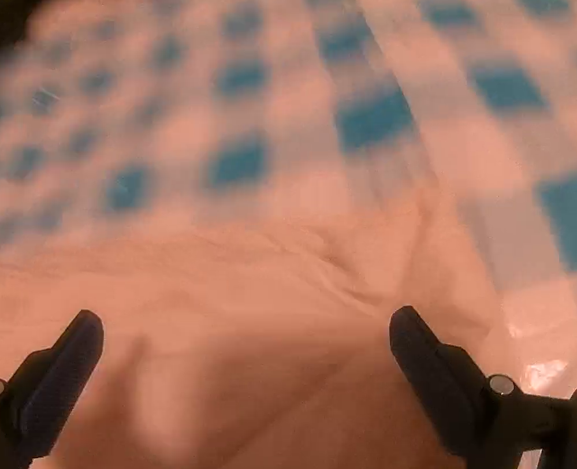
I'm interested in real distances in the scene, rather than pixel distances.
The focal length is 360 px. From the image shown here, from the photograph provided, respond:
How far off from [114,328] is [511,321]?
0.212 m

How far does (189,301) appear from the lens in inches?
7.59

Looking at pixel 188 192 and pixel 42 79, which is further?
pixel 42 79

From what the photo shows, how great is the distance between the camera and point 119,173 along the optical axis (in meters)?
0.310

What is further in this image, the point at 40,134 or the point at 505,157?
the point at 40,134

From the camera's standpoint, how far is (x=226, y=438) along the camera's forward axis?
142 mm

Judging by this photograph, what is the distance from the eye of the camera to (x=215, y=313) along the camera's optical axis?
0.184 meters

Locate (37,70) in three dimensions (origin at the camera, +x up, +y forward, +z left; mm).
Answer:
(272, 440, 412)

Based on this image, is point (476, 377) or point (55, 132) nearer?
point (476, 377)

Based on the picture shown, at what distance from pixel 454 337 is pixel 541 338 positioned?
41mm

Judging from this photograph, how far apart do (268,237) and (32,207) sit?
1.033 ft

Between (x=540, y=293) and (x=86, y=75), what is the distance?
571mm

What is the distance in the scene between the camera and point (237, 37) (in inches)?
14.31

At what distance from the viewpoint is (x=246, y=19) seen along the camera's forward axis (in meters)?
0.373

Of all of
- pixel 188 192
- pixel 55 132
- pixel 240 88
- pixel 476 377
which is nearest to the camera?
pixel 476 377

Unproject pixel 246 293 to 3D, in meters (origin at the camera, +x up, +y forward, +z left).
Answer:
(-0.031, 0.185, 0.022)

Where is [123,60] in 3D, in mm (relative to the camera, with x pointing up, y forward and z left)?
(244, 419, 227)

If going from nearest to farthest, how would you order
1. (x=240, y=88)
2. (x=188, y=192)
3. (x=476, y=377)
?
(x=476, y=377) → (x=188, y=192) → (x=240, y=88)

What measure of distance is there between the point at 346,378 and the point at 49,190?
378 millimetres

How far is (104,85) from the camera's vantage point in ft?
1.352

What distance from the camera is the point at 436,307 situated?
0.146 m

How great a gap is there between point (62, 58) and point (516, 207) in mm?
626

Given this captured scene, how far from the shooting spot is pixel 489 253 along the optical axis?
0.149 meters
